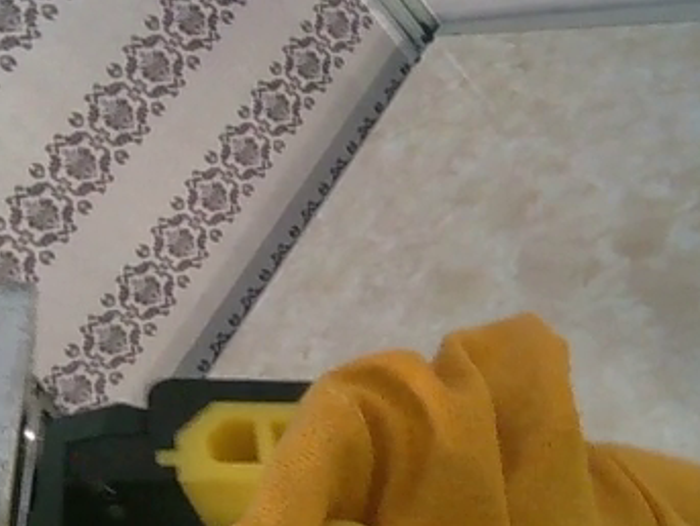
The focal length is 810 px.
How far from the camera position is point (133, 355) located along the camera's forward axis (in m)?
0.809

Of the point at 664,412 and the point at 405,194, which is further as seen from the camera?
the point at 405,194

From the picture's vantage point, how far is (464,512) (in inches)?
4.14

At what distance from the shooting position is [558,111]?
0.684 meters

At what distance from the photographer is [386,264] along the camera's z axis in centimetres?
70.6

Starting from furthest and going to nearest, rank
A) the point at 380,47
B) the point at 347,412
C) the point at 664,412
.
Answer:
the point at 380,47 > the point at 664,412 > the point at 347,412

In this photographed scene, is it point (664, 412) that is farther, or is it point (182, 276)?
point (182, 276)

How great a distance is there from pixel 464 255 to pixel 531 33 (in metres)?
0.254

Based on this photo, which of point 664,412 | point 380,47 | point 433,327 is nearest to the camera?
point 664,412

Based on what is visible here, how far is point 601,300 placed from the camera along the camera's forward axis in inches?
21.59

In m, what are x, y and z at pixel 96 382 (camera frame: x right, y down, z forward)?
(-0.254, 0.120, 0.790)

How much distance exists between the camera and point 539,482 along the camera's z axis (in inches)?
4.62

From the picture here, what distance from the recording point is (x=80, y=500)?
153mm

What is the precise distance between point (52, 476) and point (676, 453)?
0.393 meters

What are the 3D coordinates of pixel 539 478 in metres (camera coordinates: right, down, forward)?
(0.027, 0.031, 0.117)

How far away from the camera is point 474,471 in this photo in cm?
10.6

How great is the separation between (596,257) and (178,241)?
0.427m

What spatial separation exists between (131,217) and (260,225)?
0.149 m

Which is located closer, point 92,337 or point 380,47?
point 92,337

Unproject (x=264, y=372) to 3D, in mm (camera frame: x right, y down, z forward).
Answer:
(-79, 99, 727)

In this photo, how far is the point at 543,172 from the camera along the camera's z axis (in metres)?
0.651

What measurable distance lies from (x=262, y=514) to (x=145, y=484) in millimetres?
78

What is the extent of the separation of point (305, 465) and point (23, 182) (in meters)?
0.693
